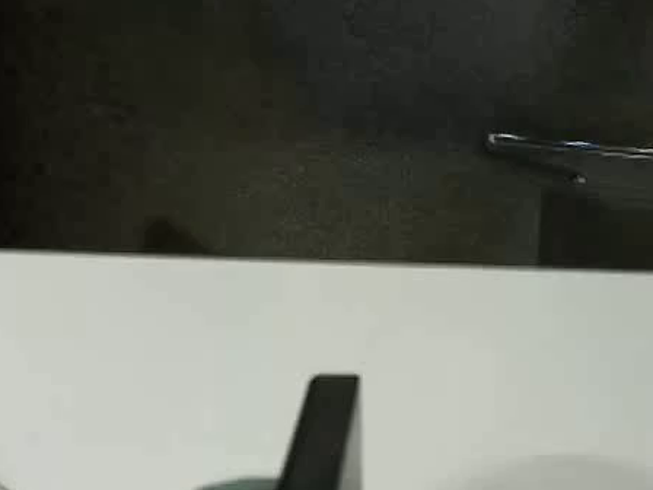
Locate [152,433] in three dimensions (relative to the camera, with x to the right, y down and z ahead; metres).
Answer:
(-0.073, 0.081, 0.462)

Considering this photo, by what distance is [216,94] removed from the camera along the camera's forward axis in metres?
1.28

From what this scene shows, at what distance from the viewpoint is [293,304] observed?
0.45 meters

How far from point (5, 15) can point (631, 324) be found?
40.21 inches

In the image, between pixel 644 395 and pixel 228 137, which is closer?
pixel 644 395

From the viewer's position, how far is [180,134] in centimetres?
128.7

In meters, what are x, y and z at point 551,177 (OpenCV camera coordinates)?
(0.268, -0.080, 1.255)

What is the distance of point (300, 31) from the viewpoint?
1.27 meters

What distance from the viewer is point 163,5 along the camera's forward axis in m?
1.28

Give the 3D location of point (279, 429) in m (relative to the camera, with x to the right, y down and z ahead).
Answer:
(-0.020, 0.079, 0.458)

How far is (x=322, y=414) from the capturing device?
0.465ft

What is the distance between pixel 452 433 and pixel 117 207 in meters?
0.91

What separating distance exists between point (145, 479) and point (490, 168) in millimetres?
861

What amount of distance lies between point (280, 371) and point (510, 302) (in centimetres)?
10.2

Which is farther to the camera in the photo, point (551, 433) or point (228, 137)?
point (228, 137)

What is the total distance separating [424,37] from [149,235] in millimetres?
399

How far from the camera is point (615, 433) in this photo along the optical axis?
0.45 metres

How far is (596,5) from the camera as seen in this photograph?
1231 mm

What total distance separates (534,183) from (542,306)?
83.0cm

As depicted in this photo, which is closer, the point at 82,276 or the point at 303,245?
the point at 82,276

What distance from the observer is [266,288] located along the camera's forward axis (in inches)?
17.82
